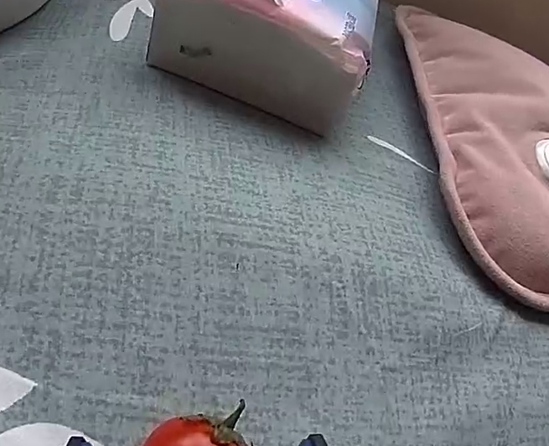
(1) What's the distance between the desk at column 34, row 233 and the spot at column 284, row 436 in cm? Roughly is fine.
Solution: 10 centimeters
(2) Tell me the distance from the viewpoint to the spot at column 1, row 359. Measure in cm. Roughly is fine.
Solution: 12 centimeters
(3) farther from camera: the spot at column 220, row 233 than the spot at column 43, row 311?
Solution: yes
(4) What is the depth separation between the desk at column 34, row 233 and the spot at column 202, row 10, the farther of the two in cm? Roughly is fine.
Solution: 6 centimeters
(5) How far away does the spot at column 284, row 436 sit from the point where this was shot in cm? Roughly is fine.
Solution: 14 centimeters
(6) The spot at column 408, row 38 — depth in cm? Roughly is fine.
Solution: 30 centimeters
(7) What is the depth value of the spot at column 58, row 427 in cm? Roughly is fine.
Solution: 11 centimeters
